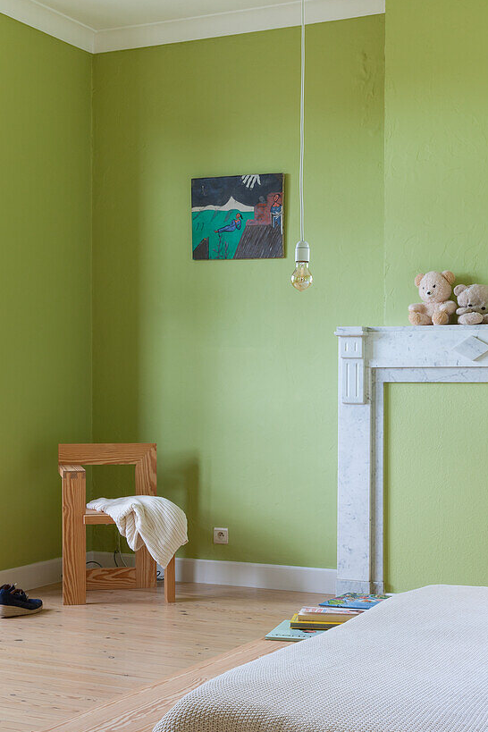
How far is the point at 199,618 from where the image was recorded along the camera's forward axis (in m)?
4.18

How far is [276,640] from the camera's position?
2.96m

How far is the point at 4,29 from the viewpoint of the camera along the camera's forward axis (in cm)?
493

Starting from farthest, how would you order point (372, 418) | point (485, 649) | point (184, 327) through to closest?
point (184, 327)
point (372, 418)
point (485, 649)

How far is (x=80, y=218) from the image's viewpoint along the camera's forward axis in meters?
5.46

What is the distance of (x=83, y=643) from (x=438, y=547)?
161 centimetres

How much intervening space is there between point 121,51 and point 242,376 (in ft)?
6.53

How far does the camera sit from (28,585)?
5004mm

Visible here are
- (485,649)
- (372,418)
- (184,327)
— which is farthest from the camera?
(184,327)

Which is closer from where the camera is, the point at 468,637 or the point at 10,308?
the point at 468,637

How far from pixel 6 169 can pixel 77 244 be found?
2.11 ft

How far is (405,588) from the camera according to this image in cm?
433

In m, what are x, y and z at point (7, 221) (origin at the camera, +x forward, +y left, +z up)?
(4.93, 1.20, 0.73)

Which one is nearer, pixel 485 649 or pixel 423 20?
pixel 485 649

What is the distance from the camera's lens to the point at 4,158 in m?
4.92

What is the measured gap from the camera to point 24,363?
5022 mm

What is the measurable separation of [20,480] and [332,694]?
11.2 feet

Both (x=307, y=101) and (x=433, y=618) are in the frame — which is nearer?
(x=433, y=618)

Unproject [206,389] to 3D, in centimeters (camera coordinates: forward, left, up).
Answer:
(517, 20, -13)

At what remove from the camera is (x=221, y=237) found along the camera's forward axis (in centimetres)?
512

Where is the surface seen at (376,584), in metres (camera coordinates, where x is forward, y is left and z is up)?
(4.36, -0.61, -1.00)

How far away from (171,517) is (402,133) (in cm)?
212

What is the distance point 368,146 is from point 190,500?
2.08 m
